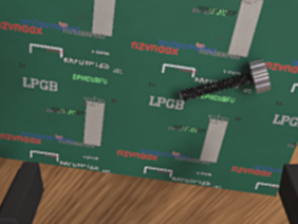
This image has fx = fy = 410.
Prompt: How much farther from the viewer is the point at (150, 193) than the bolt at (254, 76)?
Response: Around 89 mm deeper.

Prompt: How much farther from the viewer is the point at (244, 208) than the point at (28, 153)?
Response: Around 49 mm deeper.

Prompt: How much farther from the viewer is the point at (68, 122) than the box at (151, 32)?
Response: Around 26 mm deeper.

Prompt: Please report the distance between the lens and the point at (98, 78).
Response: Estimated at 183 mm.

Prompt: Tell me how far into the scene the point at (55, 7) sits, measured from the camera.
Response: Depth: 166 mm.

